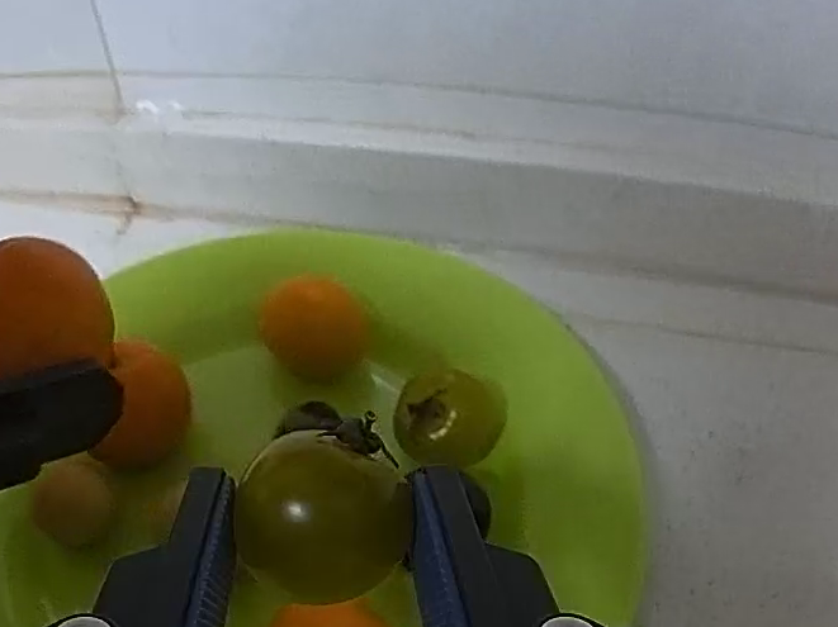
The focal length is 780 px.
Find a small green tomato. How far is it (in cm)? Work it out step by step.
Location: (449, 414)
Edge pixels: (392, 414), (506, 421)
Apparent span = sqrt((506 - 392)^2 + (421 - 414)^2) = 114 px
Real span ≈ 3.2 cm
Depth = focal length * real span / apparent span = 780 * 3.2 / 114 = 21.9 cm
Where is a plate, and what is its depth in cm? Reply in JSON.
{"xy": [577, 407], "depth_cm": 21.7}
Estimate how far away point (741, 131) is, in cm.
24.5
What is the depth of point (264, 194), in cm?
32.0
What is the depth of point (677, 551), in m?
0.20
